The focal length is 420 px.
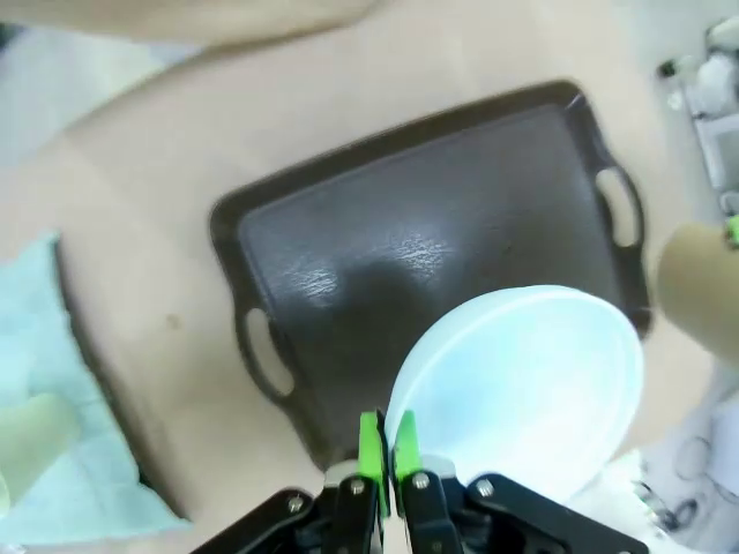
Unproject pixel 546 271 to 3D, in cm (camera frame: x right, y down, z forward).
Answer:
(17.9, -1.2, 39.7)

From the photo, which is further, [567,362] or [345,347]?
[345,347]

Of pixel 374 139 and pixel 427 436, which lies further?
pixel 374 139

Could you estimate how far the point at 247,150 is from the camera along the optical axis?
14.38 inches

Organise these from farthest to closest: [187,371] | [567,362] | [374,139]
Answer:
[187,371], [374,139], [567,362]

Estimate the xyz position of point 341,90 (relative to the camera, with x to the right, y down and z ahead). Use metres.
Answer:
(-0.026, -0.182, 0.367)

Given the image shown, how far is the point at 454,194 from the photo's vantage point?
15.02 inches

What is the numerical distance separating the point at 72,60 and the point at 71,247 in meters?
0.217

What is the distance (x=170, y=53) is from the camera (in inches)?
13.75

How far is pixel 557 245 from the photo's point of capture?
1.295 ft

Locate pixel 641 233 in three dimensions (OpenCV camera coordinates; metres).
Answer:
(0.287, -0.053, 0.374)

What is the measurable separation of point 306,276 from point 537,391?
26.3 centimetres

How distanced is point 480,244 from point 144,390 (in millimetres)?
367

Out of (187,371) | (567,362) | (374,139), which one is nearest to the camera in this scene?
(567,362)

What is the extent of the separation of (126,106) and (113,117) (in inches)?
0.68

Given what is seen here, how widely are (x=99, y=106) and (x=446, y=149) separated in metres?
0.358

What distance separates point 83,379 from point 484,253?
1.406 feet

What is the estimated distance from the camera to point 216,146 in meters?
0.362

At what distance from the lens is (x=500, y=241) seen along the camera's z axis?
389 mm

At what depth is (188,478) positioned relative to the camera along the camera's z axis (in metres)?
0.391

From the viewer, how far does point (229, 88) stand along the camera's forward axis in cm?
35.7

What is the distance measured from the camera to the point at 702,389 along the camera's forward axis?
1.448 ft
